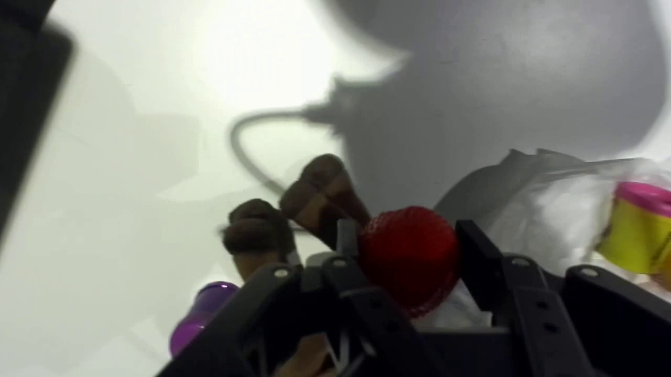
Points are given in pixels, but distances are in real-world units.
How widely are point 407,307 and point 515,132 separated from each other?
20.0 cm

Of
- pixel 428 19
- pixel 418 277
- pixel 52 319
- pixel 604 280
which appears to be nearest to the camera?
pixel 604 280

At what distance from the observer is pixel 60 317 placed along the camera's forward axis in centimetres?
33.2

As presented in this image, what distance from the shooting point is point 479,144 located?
291 mm

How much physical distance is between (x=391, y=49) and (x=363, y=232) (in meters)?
0.160

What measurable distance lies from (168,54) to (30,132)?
12.1 cm

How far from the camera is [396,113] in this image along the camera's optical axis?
0.284 metres

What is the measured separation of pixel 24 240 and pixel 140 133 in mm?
135

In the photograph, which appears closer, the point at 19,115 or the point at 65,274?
the point at 19,115

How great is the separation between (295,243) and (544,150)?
0.206 m

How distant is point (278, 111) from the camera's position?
0.283 m

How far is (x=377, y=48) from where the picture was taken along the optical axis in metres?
0.271

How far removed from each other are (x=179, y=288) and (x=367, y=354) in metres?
0.282

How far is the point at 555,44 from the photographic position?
27.0 centimetres

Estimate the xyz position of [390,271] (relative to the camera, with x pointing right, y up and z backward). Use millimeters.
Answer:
(20, -30, -145)

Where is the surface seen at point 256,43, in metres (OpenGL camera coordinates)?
(-0.057, 0.103, -0.269)

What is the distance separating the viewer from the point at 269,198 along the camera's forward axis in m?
0.303

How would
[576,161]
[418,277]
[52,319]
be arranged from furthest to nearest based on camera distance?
1. [52,319]
2. [576,161]
3. [418,277]

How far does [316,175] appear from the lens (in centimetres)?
27.1

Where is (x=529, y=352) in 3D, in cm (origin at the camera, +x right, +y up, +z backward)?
(3.9, -3.3, -7.9)

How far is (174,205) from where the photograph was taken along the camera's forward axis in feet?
0.996

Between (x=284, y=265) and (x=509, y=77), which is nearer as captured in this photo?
(x=284, y=265)

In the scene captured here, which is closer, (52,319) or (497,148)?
(497,148)
